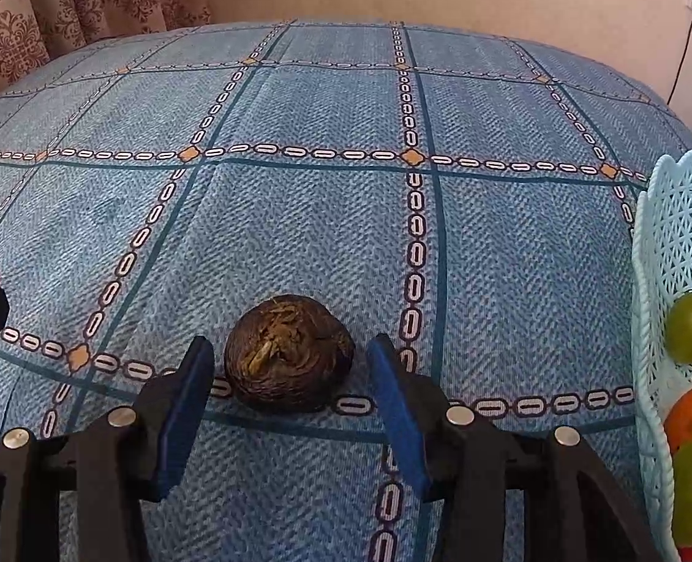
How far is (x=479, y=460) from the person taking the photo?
6.7 centimetres

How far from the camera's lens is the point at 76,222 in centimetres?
16.4

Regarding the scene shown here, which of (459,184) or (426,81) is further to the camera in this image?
(426,81)

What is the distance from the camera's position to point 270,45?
0.295 m

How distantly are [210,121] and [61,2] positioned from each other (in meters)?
0.508

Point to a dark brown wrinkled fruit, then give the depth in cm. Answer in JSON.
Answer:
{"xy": [289, 355], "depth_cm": 10.7}

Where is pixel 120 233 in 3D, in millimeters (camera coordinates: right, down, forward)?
(-110, -22, 161)

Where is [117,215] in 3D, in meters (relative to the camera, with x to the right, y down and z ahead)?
(-0.118, -0.033, 0.169)

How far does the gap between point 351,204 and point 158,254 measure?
9.2 cm

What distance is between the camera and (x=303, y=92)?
233mm

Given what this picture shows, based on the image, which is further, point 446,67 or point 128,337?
point 446,67

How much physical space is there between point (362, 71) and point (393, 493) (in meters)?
0.272

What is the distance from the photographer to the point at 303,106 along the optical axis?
0.221m

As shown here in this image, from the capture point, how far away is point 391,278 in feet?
0.491

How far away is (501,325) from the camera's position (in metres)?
0.138

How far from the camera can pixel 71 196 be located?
0.566ft

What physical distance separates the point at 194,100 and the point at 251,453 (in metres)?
0.233

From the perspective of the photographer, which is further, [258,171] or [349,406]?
[258,171]
